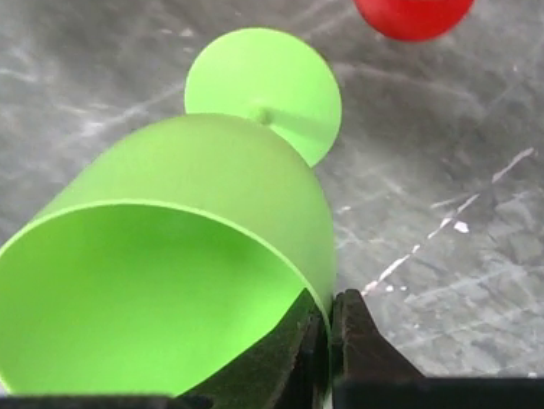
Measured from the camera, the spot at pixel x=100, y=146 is 0.382 m away.
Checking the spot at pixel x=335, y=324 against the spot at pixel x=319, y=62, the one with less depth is the spot at pixel x=335, y=324.
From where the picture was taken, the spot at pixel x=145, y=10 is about 0.362 m away.
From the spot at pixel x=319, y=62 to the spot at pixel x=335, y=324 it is 0.170 m.
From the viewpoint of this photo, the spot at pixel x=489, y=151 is 0.331 m away.
